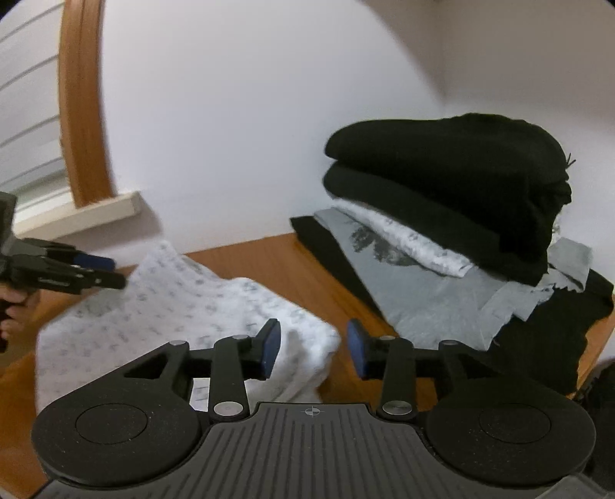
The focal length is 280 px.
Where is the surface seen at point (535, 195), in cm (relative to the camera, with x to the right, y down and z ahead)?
(16.0, -4.3, 16.4)

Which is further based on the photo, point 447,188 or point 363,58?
point 363,58

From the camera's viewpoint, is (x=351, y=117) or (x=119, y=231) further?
(x=351, y=117)

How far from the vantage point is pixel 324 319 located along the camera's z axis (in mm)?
268

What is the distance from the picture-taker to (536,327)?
185mm

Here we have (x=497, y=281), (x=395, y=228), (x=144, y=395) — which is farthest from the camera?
(x=395, y=228)

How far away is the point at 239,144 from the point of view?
38.6 cm

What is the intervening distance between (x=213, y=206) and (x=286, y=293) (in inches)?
7.58

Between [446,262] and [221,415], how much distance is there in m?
0.234

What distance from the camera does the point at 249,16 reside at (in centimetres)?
30.6

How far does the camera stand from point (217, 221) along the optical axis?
419 millimetres

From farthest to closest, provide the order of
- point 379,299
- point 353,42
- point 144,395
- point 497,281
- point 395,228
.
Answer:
point 353,42 → point 395,228 → point 379,299 → point 497,281 → point 144,395

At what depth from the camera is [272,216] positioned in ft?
1.475

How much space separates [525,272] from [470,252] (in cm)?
5.5

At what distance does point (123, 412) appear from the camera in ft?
0.156

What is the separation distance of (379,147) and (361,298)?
0.554ft

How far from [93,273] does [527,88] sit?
2.081 feet

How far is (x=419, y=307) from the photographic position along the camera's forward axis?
0.219 metres

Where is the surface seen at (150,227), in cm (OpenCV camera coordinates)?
(-25.7, -3.9, 37.9)

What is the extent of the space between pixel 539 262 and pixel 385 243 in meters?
0.178

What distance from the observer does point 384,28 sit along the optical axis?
37.4cm

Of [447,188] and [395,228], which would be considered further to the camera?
[395,228]

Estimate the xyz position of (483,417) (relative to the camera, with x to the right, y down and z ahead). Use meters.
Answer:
(0.038, 0.038, 0.050)
